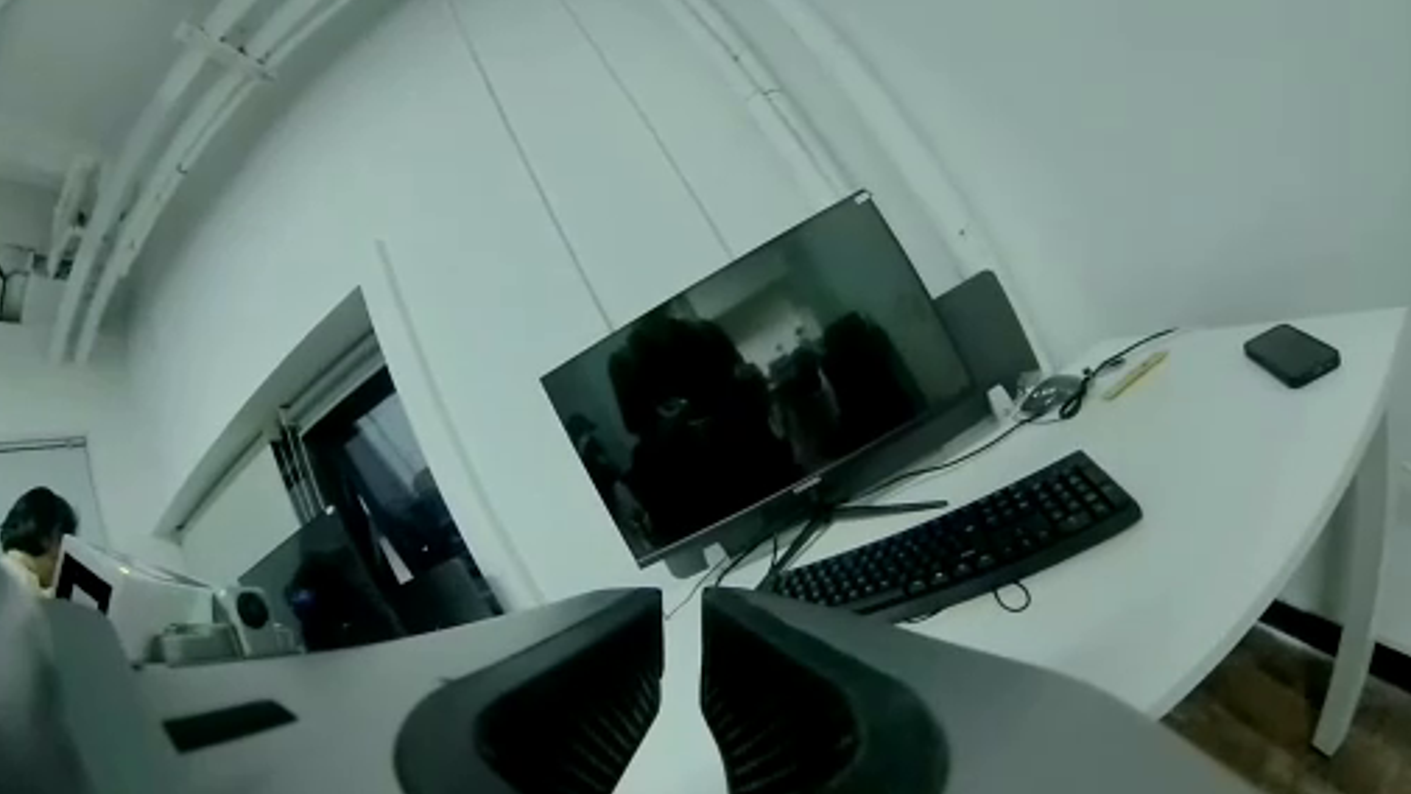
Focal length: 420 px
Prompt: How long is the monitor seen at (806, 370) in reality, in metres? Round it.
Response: The length of the monitor seen at (806, 370) is about 0.63 m.

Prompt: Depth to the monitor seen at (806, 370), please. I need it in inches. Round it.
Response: The camera is separated from the monitor seen at (806, 370) by 25 in.

